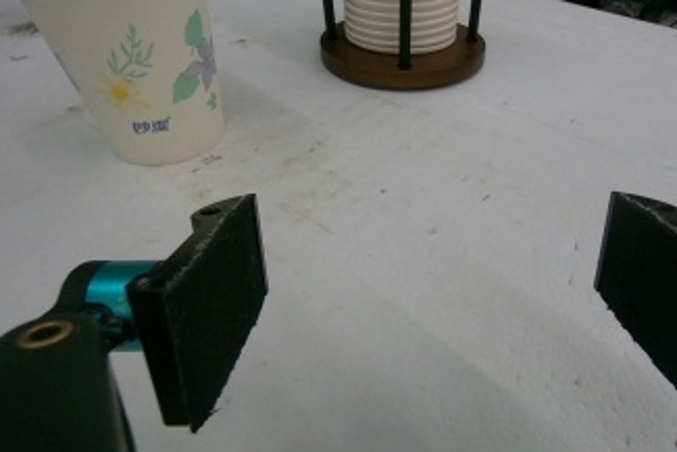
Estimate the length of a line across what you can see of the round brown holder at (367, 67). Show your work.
Physical size ≈ 9.8 cm
Edges: (321, 55), (481, 58)
Size in pixels = √((481 - 321)² + (58 - 55)²) = 160 px
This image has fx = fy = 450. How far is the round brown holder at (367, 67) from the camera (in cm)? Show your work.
Depth = focal length × physical size / size in pixels = 450 × 9.8 / 160 = 27.6 cm
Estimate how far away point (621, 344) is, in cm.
14.0
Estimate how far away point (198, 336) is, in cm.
7.6
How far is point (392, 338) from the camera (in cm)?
14.1
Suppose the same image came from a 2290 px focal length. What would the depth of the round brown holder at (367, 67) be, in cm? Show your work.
Depth = focal length × physical size / size in pixels = 2290 × 9.8 / 160 = 140.3 cm
